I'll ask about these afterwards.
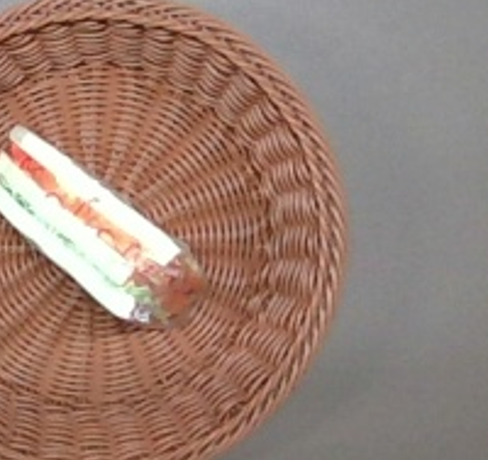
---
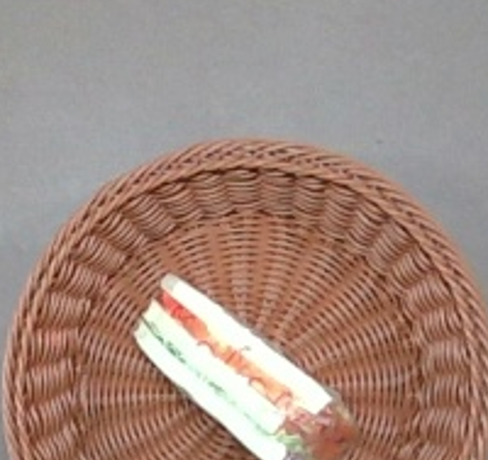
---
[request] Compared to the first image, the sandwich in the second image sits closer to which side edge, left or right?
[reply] right
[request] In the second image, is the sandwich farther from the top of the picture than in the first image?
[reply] yes
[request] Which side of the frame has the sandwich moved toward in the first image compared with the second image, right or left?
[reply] left
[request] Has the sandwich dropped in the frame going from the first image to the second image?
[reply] yes
